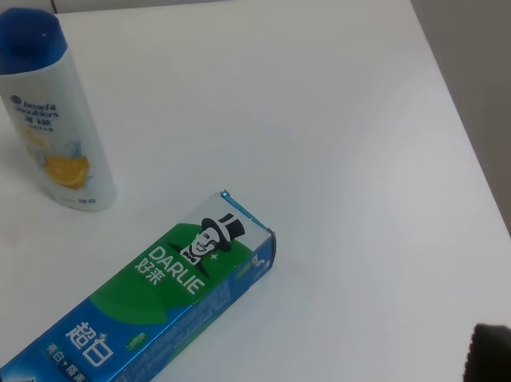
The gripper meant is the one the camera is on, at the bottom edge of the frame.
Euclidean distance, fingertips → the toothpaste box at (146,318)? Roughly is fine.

25 cm

